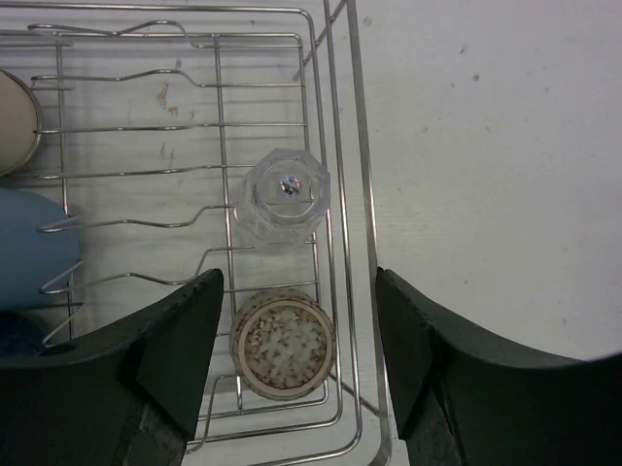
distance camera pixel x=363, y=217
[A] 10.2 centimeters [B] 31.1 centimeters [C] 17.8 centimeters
B
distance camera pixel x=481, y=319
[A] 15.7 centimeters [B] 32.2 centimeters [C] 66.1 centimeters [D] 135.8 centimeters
B
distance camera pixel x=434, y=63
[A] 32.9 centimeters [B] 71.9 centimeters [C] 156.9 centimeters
A
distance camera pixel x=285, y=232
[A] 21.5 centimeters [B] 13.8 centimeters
A
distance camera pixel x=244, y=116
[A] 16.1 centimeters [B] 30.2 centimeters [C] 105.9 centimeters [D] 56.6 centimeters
B
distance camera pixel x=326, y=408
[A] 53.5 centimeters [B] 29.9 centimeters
B
